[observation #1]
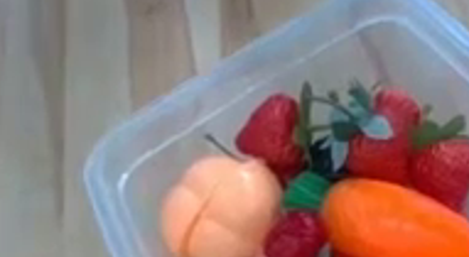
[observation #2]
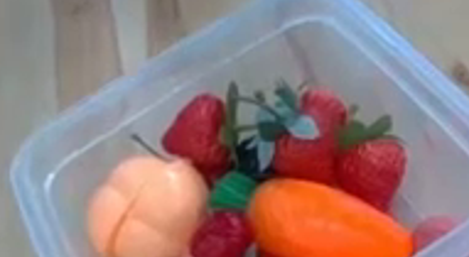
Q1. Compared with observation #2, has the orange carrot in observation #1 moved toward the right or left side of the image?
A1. right

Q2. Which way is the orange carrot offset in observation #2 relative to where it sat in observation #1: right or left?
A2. left

